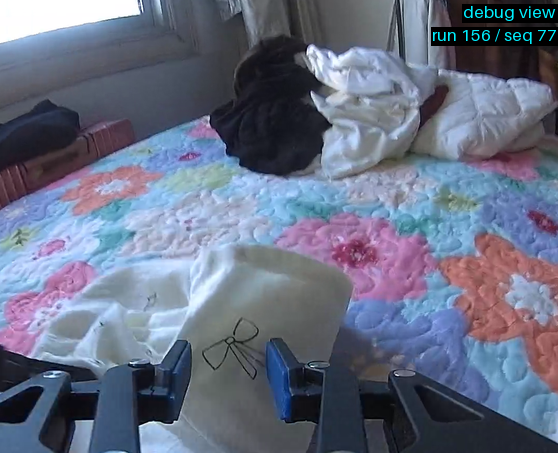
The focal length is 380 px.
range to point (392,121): 0.59 metres
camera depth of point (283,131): 0.61 metres
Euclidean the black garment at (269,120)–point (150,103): 0.75 metres
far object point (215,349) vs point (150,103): point (150,103)
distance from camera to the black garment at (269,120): 0.62 metres
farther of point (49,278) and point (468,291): point (49,278)
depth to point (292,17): 1.29 metres
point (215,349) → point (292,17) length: 1.42 metres
